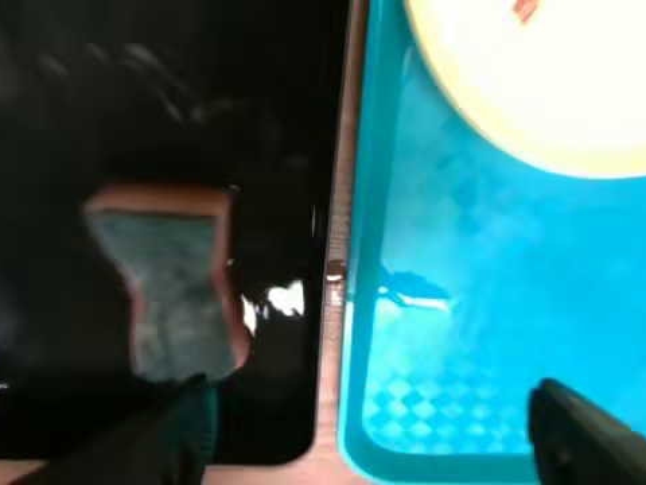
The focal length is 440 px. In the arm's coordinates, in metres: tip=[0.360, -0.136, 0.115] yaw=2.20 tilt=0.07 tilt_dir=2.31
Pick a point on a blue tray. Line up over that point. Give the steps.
Blue tray: pixel (604, 284)
Where the gripper would land: (356, 209)
Offset right in the picture ≈ 0.130 m
Offset up in the picture ≈ -0.045 m
Picture right, in the arm's axes = (cos(yaw), sin(yaw)) = (cos(2.20), sin(2.20)) = (-0.589, 0.808)
Picture up, in the arm's axes = (-sin(yaw), cos(yaw)) = (-0.808, -0.589)
Move = offset right · picture right + offset up · picture up = 0.130 · (-0.589, 0.808) + (-0.045) · (-0.808, -0.589) = (-0.040, 0.132) m
Target = tip + move = (0.360, -0.136) + (-0.040, 0.132) = (0.320, -0.004) m
Length of the move = √((-0.040)² + 0.132²) = 0.138 m
Already lined up (within 0.02 m)? 0.138 ≥ 0.02, so no
